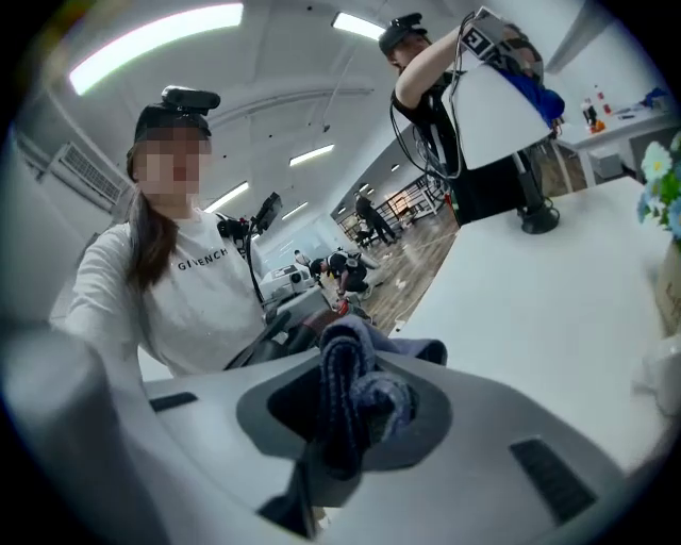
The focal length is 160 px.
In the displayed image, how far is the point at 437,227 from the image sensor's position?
9.555 ft

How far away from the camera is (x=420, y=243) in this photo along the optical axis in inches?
111.27

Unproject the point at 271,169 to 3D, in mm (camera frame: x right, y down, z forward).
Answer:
(-1827, -2538, 3424)

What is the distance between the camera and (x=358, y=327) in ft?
0.294

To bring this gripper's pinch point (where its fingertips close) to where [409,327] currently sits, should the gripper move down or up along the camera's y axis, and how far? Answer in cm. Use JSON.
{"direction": "down", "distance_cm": 6.7}

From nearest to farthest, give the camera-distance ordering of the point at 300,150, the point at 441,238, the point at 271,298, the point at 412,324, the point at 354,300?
the point at 271,298, the point at 412,324, the point at 354,300, the point at 441,238, the point at 300,150

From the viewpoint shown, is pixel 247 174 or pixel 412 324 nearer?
pixel 412 324

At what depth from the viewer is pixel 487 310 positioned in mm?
216

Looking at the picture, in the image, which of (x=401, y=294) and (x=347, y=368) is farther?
(x=401, y=294)

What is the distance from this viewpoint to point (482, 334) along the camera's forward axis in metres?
0.191

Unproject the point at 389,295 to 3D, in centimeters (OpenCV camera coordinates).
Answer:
(60.1, 32.4, 208.2)

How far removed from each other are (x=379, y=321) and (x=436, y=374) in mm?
1796

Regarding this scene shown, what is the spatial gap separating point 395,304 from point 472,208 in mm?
1479

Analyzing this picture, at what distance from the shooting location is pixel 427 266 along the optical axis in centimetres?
202.5

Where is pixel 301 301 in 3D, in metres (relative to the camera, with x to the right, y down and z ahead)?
(-0.057, 0.041, 0.205)

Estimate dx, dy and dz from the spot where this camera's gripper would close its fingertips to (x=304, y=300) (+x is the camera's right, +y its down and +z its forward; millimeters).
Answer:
(-47, -13, 102)

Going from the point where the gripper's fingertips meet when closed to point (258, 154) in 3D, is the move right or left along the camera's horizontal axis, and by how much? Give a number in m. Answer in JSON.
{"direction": "left", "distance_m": 1.877}

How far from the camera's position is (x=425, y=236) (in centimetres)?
295.1

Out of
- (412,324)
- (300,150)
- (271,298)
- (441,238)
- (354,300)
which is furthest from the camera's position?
(300,150)

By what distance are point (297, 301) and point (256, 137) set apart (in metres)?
3.846

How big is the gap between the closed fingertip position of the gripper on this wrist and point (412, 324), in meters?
0.269

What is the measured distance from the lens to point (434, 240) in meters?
2.530

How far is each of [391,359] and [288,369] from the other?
2.20 inches

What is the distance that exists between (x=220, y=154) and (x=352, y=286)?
3.478 meters

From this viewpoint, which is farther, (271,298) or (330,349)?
(271,298)

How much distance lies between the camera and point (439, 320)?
0.908 feet

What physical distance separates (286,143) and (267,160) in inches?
23.31
